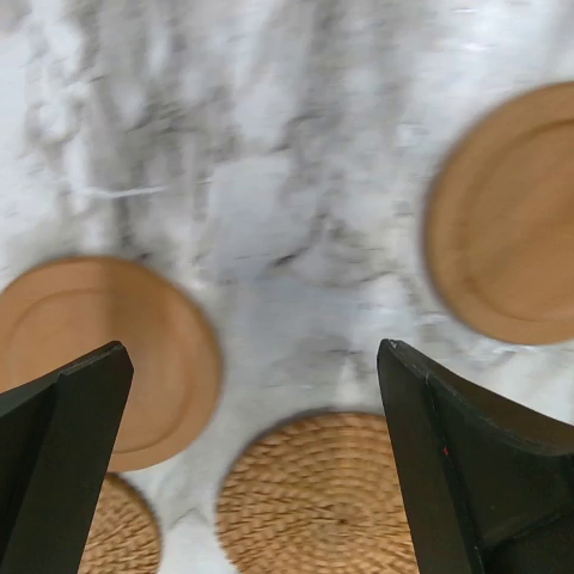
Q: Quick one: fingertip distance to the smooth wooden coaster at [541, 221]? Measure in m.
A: Around 0.106 metres
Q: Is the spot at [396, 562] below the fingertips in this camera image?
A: Yes
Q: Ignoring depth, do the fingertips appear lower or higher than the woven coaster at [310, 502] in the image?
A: Higher
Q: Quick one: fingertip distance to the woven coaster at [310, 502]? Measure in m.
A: Around 0.090 metres
